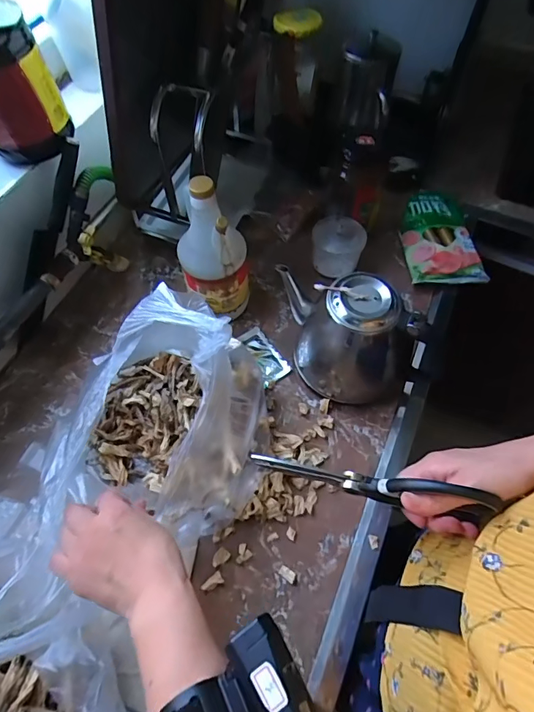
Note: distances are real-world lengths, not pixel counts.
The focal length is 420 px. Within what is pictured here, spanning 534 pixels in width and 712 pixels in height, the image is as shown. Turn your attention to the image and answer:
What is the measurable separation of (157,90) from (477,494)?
549 millimetres

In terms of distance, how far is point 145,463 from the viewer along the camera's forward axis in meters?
0.525

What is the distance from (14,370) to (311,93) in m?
0.660

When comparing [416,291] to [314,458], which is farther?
[416,291]

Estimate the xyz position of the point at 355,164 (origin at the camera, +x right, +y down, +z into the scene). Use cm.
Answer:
(12.1, -26.3, 58.4)

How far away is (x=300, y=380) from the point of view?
57.9 cm

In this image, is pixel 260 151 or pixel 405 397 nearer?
pixel 405 397

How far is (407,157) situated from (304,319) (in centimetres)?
42.3

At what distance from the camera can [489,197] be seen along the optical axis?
2.536 ft

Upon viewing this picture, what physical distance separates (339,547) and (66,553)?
0.285m

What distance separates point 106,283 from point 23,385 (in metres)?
0.198

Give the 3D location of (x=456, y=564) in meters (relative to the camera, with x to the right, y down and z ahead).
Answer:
(0.153, 0.169, 0.344)

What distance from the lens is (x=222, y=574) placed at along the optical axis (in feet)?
1.533

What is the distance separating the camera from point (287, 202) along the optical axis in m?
0.723

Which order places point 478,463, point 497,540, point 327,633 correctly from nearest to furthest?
1. point 497,540
2. point 478,463
3. point 327,633

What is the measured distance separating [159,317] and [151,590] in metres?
0.218

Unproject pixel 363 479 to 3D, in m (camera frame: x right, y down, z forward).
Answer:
(0.082, 0.106, 0.363)

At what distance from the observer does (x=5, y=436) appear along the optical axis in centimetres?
54.6

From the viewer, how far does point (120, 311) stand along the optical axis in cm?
65.5

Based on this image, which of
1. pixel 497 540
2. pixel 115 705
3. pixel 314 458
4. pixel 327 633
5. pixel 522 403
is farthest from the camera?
pixel 522 403

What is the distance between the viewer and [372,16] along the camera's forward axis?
67.9 centimetres

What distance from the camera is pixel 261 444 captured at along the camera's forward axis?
0.504 metres

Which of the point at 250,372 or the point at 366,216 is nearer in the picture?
the point at 250,372
